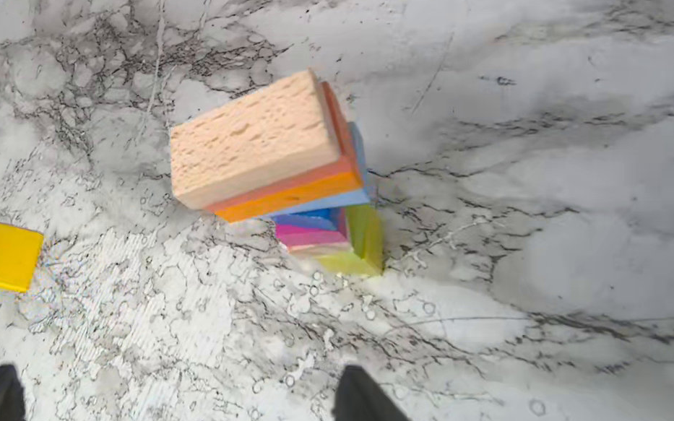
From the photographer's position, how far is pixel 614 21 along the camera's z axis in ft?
0.999

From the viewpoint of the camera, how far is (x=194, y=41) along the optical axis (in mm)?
400

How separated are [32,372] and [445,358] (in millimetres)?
285

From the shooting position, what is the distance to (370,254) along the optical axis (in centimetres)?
27.8

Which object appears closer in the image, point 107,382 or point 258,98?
point 258,98

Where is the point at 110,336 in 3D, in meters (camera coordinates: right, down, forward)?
(-0.159, 0.086, 0.331)

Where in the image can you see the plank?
[250, 140]

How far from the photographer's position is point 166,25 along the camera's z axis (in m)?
0.417

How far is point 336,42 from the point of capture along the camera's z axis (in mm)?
354

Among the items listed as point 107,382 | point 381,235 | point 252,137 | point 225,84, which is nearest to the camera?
point 252,137

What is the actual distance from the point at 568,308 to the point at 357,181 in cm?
12.7

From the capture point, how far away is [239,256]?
32.3 centimetres

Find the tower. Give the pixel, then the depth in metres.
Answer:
(291, 193), 0.190 metres

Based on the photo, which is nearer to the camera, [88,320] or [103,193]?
[88,320]

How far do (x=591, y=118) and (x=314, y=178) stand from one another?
17.5 cm

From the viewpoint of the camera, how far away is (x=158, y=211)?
35.4 centimetres

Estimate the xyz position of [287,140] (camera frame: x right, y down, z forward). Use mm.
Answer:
(-16, -22, 162)

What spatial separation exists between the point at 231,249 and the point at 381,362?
0.354 feet

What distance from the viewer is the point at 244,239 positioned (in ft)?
1.068
